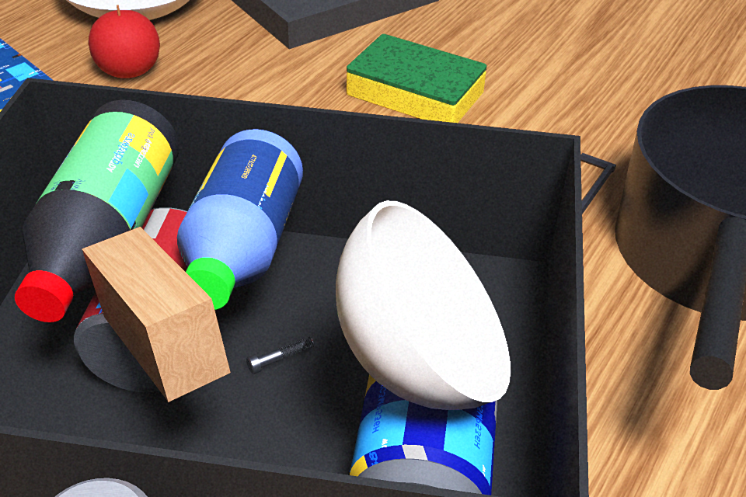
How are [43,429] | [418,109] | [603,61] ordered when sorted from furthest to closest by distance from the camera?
[603,61] → [418,109] → [43,429]

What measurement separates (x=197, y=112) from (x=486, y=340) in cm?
28.0

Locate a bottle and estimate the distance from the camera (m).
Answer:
[93, 201], 0.569 m

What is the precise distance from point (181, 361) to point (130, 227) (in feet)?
0.454

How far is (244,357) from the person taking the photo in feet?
2.102

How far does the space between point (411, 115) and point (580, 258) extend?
1.142ft

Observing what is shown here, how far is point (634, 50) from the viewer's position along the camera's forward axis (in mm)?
961

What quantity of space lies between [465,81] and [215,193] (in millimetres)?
344

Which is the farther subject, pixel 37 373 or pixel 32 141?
pixel 32 141

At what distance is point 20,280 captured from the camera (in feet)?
2.265

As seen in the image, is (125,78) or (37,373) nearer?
(37,373)

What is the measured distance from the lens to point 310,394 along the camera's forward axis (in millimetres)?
618

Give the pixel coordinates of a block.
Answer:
[158, 312]

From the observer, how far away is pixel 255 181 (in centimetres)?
60.4

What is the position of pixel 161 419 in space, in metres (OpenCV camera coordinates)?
(-0.137, 0.111, 0.600)

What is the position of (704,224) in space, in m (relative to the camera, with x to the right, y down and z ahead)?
(0.227, -0.016, 0.638)

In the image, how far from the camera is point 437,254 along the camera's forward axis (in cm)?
54.8

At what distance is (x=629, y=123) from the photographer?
0.864 m

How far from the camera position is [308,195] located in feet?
2.326
